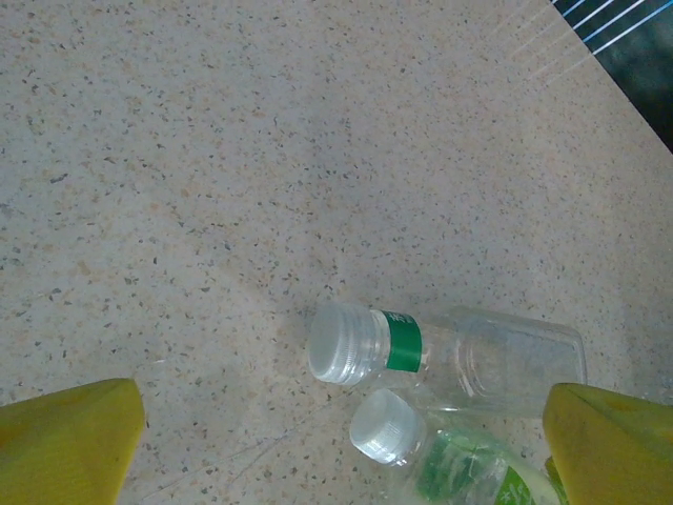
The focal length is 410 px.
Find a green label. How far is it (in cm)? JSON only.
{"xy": [405, 334], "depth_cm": 20.5}
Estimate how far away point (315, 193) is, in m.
0.255
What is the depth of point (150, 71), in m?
0.225
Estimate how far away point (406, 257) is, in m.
0.275
